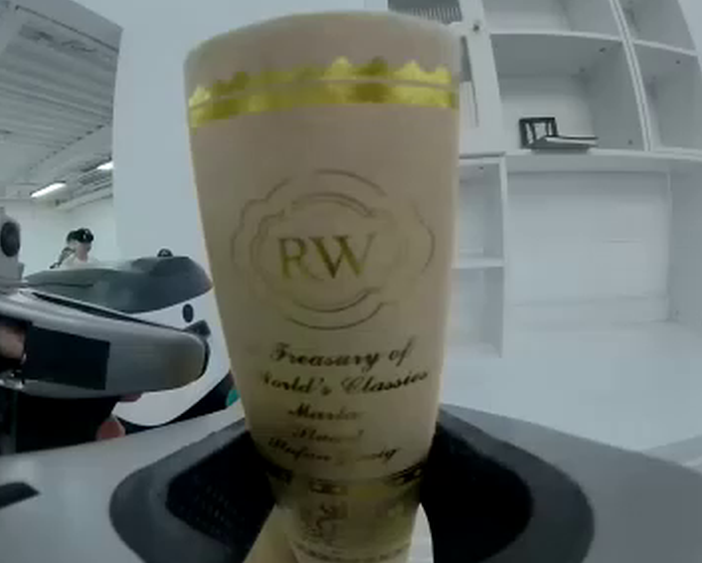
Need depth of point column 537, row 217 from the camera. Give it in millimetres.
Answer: ~842 mm
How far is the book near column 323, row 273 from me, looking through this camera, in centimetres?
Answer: ~4.8 cm
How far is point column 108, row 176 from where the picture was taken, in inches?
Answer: ~105.2 in
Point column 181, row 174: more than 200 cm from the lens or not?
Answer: no
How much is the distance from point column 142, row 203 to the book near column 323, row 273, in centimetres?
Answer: ~152.2 cm
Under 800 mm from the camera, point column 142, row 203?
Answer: no
